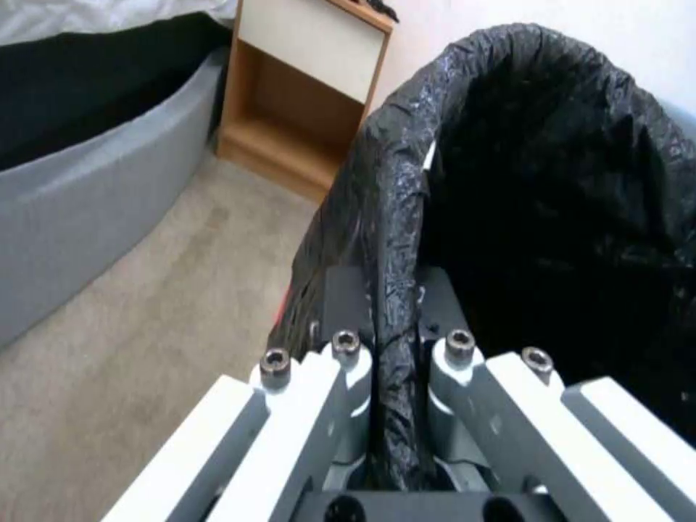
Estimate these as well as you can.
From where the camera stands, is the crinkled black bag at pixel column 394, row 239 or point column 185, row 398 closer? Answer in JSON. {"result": "crinkled black bag at pixel column 394, row 239"}
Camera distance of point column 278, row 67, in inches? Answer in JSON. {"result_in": 48.1}
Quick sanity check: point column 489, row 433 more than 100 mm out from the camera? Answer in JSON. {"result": false}
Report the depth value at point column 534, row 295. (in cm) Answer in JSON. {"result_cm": 24.1}
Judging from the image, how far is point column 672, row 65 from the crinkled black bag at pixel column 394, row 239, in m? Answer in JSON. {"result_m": 1.582}
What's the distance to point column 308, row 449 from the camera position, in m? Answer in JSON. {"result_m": 0.066}
